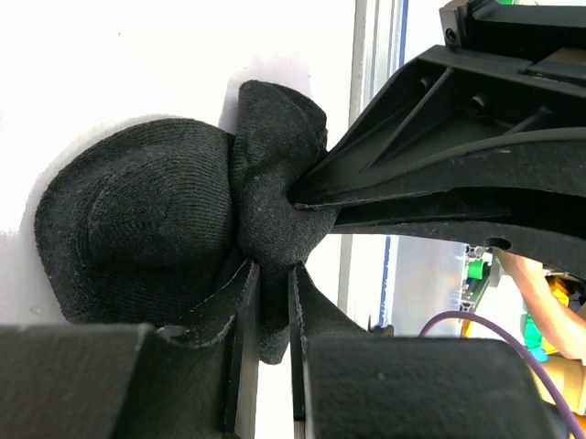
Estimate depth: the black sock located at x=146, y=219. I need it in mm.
102 millimetres
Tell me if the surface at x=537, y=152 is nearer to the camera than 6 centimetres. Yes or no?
no
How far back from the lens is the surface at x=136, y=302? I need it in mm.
111 millimetres
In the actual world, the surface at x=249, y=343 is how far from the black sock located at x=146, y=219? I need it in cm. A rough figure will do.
5 centimetres
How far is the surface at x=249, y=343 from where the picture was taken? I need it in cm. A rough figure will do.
10 centimetres
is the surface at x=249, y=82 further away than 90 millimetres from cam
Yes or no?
yes
